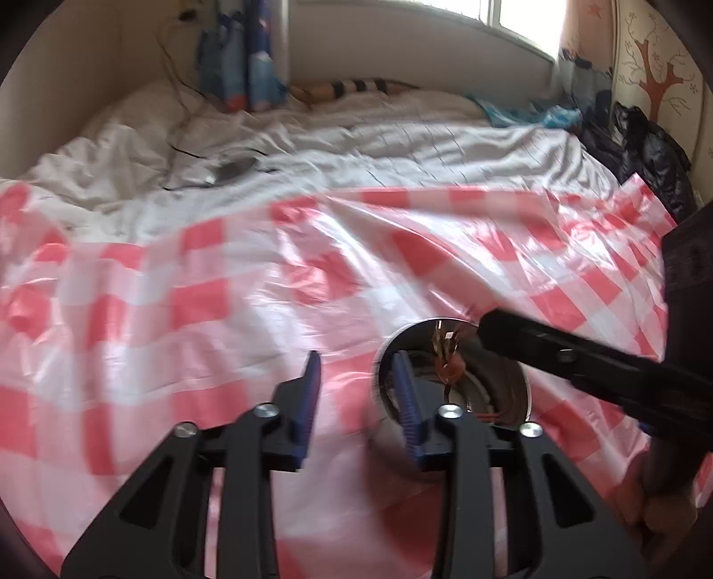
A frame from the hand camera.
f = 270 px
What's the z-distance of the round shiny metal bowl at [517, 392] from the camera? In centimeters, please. The depth of the round shiny metal bowl at [517, 392] is 13.8 cm.
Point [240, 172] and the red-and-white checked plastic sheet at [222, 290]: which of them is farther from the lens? Of the pair point [240, 172] and the red-and-white checked plastic sheet at [222, 290], the one farther out is point [240, 172].
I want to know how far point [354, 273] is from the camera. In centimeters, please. In camera coordinates, point [354, 273] has a depth of 26.7 cm.
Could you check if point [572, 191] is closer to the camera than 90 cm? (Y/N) Y
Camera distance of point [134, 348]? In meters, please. The estimated depth of point [134, 348] from the camera is 0.181 m.
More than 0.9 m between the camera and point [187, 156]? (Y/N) N
